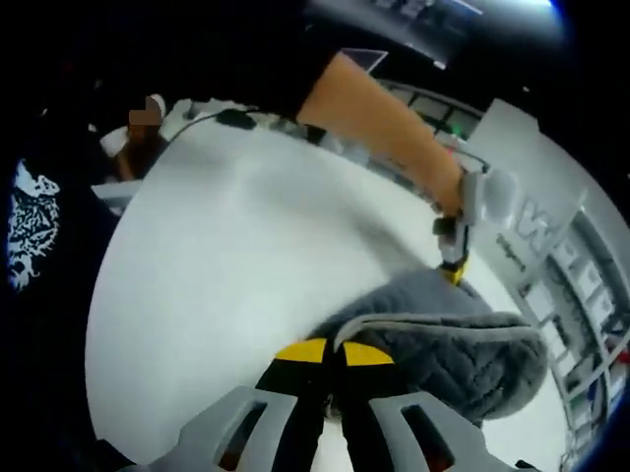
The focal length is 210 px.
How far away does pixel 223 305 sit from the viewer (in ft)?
0.370

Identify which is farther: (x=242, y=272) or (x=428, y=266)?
(x=428, y=266)

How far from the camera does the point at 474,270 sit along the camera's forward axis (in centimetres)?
52.3

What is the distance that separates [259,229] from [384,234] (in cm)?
20.7

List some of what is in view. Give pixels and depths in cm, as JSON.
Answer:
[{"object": "bare forearm", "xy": [394, 118], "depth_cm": 17.9}]

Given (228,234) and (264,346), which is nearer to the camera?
(264,346)

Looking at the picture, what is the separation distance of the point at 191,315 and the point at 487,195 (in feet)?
0.916

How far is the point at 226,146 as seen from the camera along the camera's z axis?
283mm

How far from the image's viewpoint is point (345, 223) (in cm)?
27.7

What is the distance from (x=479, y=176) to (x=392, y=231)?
0.615 feet

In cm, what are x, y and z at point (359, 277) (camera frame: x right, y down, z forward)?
(3.1, 3.2, 20.4)

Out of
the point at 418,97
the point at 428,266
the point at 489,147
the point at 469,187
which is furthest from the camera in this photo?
the point at 418,97

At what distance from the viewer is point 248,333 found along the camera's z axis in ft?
0.356

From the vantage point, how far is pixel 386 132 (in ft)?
0.624

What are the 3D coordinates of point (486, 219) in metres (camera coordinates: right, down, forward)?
(0.182, -0.029, 0.190)

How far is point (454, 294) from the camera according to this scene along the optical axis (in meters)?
0.241

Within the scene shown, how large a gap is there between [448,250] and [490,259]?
99.78 inches

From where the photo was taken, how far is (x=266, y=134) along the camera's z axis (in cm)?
43.8
